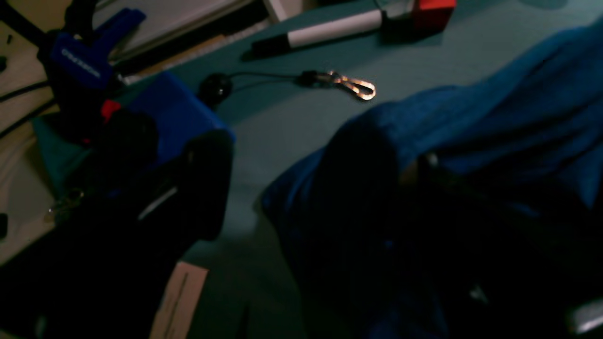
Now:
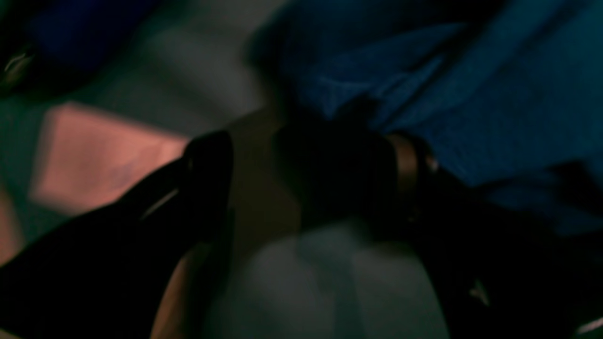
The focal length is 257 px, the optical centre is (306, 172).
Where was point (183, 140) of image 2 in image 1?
[205, 272]
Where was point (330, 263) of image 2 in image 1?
out of view
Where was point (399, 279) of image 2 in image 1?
out of view
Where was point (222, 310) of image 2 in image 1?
out of view
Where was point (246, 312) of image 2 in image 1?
out of view
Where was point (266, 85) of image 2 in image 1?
[265, 227]
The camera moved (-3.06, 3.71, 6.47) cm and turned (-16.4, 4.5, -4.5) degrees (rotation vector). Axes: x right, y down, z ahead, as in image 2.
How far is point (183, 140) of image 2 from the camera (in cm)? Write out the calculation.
Match in image 1: (205, 272)
Lens distortion: small
With the camera's turn undone = (205, 272) rotated by (16.4, -4.5, 4.5) degrees = (183, 187)
Shift in y = 187 - 140 = 47 px
Pixels from centre = 187 - 172 = 15 px
Depth = (focal length * move down - pixels from centre * move ahead) / shift = (257 * 3.71 - 15 * 6.47) / 47 = (953.47 - 97.05) / 47 = 856.42 / 47 = 18.2 cm
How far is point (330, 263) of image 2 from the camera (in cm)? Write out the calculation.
Match in image 1: out of view, so can't triangulate
Depth ~ 16.5 cm
